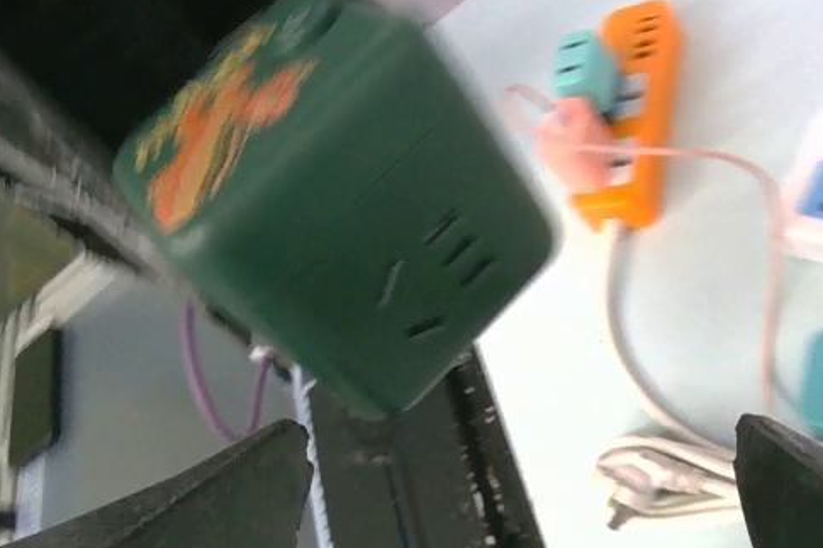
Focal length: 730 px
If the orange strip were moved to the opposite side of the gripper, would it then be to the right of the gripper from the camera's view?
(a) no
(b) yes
a
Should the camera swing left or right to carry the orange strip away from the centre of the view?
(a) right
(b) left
b
